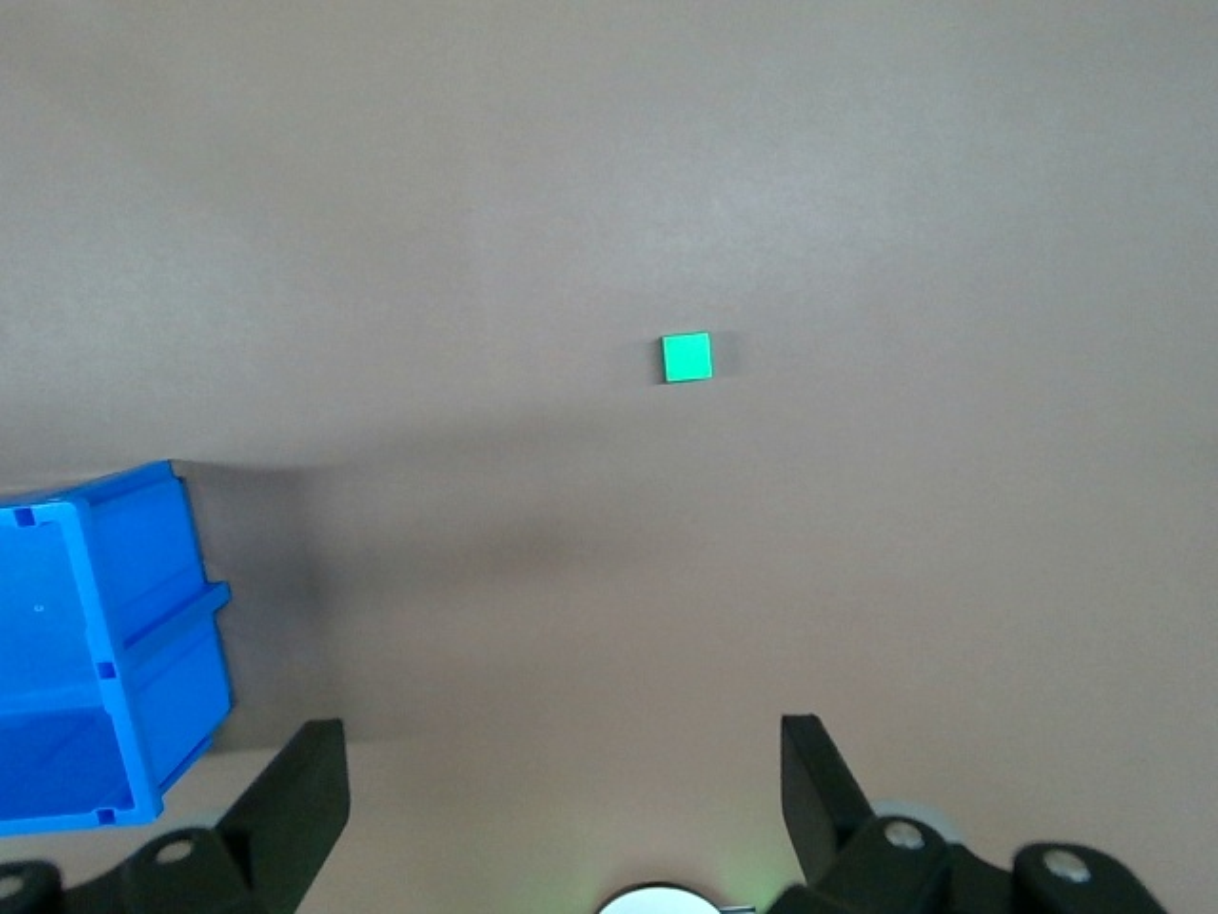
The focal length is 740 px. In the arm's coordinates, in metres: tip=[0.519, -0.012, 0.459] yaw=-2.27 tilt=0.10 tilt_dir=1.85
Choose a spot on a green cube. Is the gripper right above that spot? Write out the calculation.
Green cube: at (687, 351)
Spot straight below the gripper: (625, 422)
Offset right in the image ~ 0.051 m
Offset up in the image ~ 0.061 m
Image right, in the arm's axes = (cos(yaw), sin(yaw)) = (cos(-2.27), sin(-2.27)) = (-0.644, -0.765)
Image up, in the arm's axes = (-sin(yaw), cos(yaw)) = (0.765, -0.644)
Move = offset right * image right + offset up * image up = 0.051 * (-0.644, -0.765) + 0.061 * (0.765, -0.644) = (0.014, -0.078) m
New position = tip + move = (0.519, -0.012) + (0.014, -0.078) = (0.533, -0.090) m
Distance to move = sqrt(0.014**2 + (-0.078)**2) = 0.079 m
Lined up (within 0.02 m)? 0.079 >= 0.02, so no
